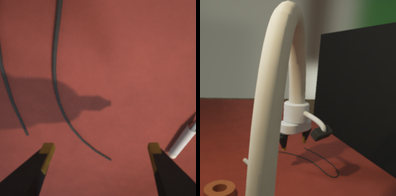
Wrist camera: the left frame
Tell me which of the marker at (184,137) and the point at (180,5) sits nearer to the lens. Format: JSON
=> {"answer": "point at (180,5)"}
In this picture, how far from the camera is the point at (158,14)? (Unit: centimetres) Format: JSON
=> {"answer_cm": 9.5}
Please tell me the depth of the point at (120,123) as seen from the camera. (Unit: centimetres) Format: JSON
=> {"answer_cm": 17.1}
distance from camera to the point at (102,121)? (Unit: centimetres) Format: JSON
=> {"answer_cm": 17.3}
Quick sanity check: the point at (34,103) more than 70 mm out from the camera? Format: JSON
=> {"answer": true}
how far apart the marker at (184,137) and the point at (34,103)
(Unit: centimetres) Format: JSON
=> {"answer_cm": 20.8}
